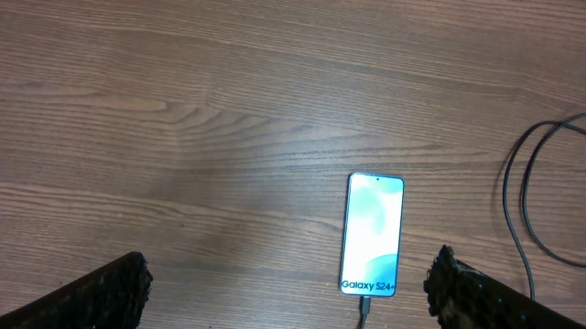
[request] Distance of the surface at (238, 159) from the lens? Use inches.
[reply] The camera is 15.0 in from the surface at (238, 159).
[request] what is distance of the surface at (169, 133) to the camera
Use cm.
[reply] Roughly 37.4 cm from the viewpoint.
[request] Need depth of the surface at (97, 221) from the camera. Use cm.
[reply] It's 35.8 cm away.
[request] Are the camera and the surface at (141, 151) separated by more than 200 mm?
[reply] Yes
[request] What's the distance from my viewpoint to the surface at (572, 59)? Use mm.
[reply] Approximately 449 mm.
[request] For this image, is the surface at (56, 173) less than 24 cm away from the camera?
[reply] No
